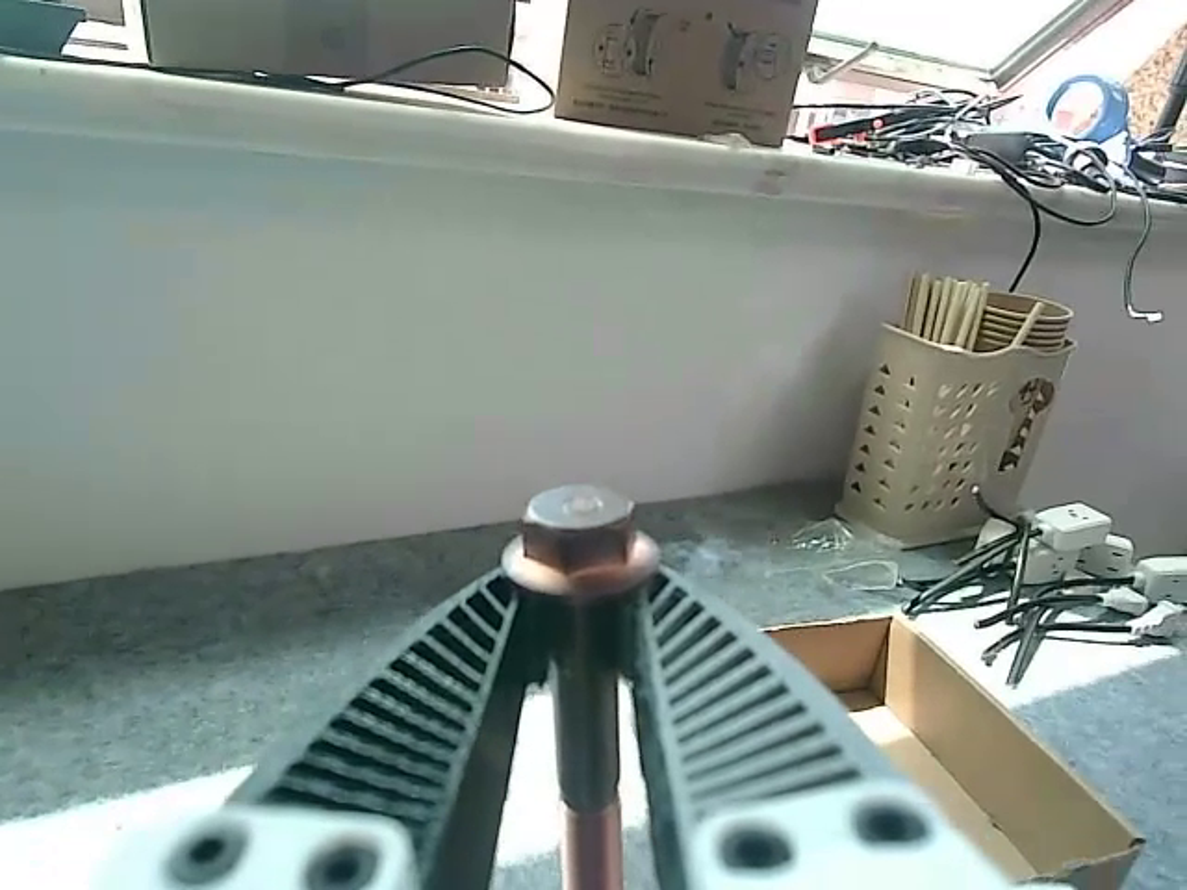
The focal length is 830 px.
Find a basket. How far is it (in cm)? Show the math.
Position in the image: (954, 418)
Edges: (922, 543), (974, 353)
Span in the image = sqrt((974 - 922)^2 + (543 - 353)^2) = 197 px
Actual span: about 15.2 cm
Depth = focal length * actual span / span in the image = 830 * 15.2 / 197 = 64.0 cm
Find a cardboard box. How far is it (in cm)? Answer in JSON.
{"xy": [674, 65], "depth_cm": 56.1}
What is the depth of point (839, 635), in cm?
44.3
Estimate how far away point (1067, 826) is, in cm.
35.1
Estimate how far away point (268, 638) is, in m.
0.444
